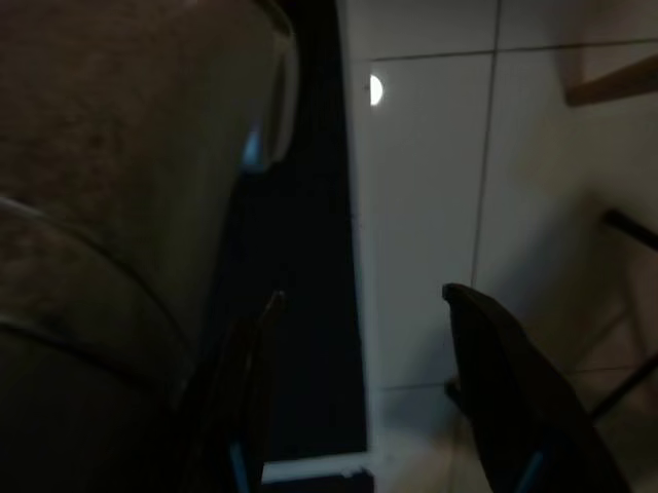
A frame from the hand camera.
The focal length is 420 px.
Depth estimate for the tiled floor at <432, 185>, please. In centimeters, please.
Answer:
65.5cm
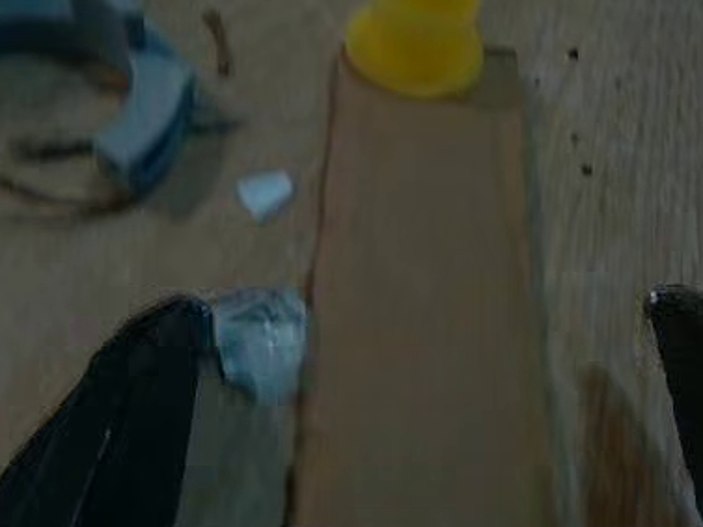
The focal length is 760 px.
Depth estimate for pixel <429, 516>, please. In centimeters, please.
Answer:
10.7cm
